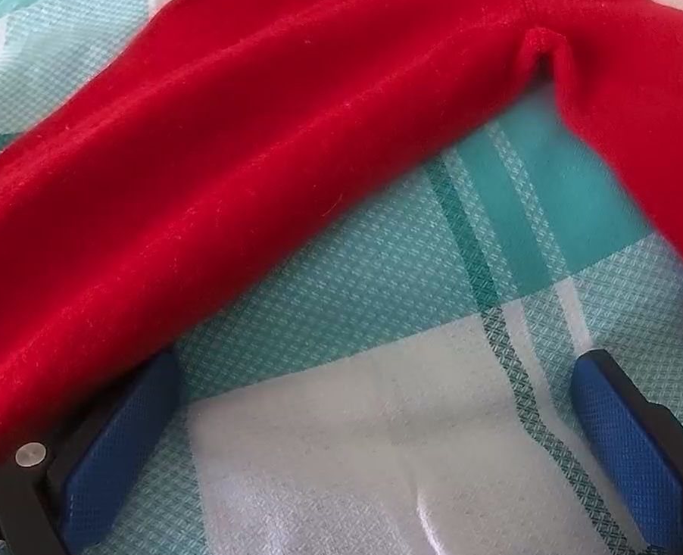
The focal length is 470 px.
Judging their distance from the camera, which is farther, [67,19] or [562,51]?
[67,19]

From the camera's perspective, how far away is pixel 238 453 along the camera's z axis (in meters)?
0.086

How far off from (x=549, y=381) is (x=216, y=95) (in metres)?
0.103

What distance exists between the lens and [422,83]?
10.9cm

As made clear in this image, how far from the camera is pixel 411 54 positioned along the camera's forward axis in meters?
0.117

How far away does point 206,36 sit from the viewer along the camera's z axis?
0.124 metres

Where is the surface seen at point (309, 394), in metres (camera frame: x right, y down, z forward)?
(-0.006, 0.023, 0.089)

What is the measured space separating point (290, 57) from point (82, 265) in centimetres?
7.6

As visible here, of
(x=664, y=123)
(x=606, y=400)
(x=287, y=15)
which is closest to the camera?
(x=606, y=400)

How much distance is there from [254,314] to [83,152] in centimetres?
5.8

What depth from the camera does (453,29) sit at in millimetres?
121

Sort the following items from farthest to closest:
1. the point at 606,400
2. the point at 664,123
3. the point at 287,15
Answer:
1. the point at 287,15
2. the point at 664,123
3. the point at 606,400

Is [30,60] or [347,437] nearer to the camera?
[347,437]

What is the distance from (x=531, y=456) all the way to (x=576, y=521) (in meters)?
0.017

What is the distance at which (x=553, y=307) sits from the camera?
0.311 feet

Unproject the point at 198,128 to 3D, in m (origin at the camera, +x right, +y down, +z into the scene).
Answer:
(-0.036, -0.036, 0.107)

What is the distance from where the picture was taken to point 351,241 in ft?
0.333

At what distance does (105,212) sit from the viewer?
0.100 metres

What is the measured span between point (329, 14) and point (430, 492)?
0.126 m

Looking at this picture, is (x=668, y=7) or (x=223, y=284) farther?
(x=668, y=7)

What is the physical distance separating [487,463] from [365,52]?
0.107 m

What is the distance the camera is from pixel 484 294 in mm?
96

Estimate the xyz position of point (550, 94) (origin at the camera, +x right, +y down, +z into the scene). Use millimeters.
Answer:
(60, -52, 117)
